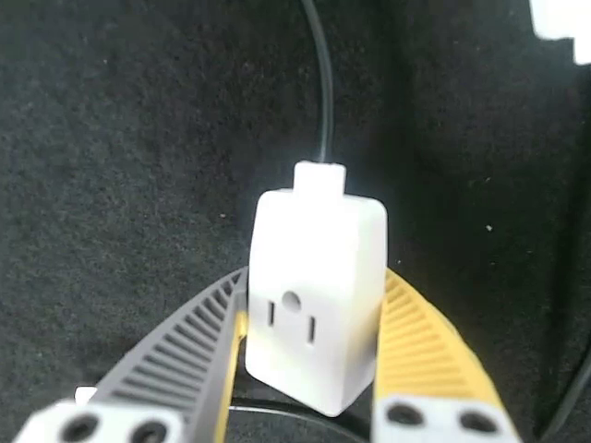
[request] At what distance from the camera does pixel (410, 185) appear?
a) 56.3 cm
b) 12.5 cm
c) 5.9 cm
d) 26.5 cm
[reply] b
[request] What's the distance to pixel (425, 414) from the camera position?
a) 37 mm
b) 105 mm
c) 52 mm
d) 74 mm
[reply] d
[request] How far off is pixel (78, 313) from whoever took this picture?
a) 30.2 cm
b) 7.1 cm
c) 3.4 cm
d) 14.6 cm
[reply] d
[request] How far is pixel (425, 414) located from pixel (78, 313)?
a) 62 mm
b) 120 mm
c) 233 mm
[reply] b
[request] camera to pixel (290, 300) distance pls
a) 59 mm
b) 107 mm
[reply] b
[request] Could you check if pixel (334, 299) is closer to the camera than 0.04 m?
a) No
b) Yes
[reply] a
